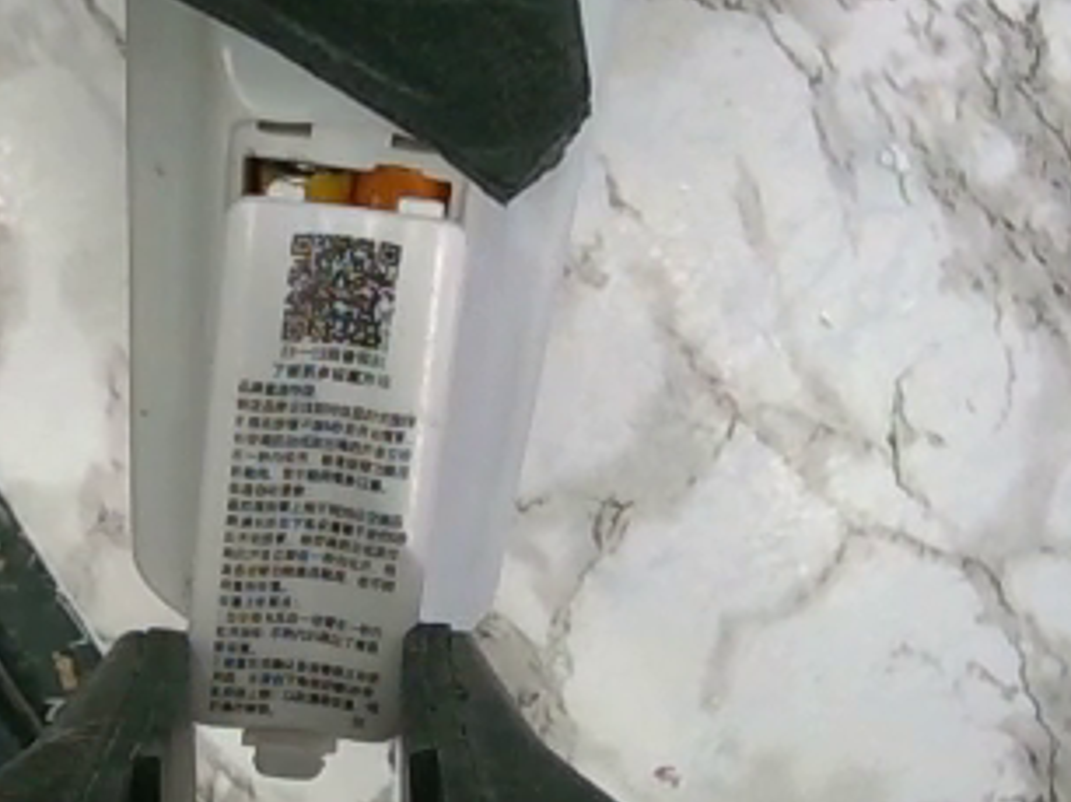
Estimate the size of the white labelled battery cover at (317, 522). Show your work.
Real span ≈ 5.4 cm
Endpoints: (297, 730), (348, 208)
Span in the image = √((348 − 297)² + (730 − 208)²) = 524 px
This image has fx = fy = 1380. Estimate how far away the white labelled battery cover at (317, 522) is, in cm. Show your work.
Distance = focal length × real span / span in the image = 1380 × 5.4 / 524 = 14.2 cm
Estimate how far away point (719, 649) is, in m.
0.335
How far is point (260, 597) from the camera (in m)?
0.141
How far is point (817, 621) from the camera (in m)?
0.333
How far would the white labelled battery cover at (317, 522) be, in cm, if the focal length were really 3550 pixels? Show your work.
Distance = focal length × real span / span in the image = 3550 × 5.4 / 524 = 36.6 cm
